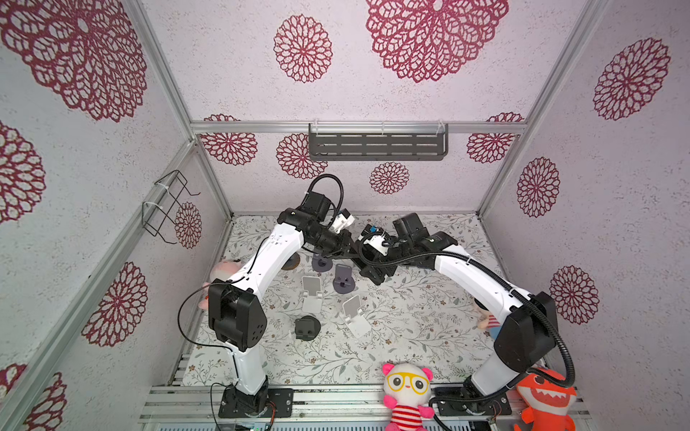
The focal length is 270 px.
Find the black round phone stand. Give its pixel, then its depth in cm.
(308, 329), 84.8 cm
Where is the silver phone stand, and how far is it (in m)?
(312, 286), 0.914 m
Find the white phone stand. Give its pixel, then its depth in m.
(355, 318), 0.901 m
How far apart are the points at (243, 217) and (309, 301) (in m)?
0.560
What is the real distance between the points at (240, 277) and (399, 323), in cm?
60.2
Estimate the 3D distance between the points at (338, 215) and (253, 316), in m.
0.387
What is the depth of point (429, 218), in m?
1.229
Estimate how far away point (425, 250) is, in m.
0.602
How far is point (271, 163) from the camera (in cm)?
108.4
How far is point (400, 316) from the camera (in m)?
0.923
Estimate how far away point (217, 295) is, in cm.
47.6
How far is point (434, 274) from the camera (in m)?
1.038
